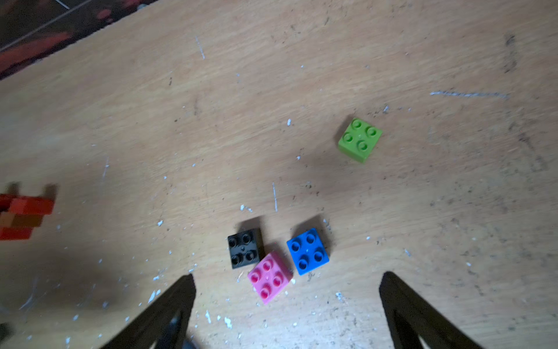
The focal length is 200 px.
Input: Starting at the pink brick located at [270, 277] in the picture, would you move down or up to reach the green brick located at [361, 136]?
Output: Up
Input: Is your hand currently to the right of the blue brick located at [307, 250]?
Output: No
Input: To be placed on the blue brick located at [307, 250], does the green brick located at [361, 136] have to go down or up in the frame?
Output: Down
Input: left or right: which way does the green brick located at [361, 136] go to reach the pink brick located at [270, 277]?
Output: Left
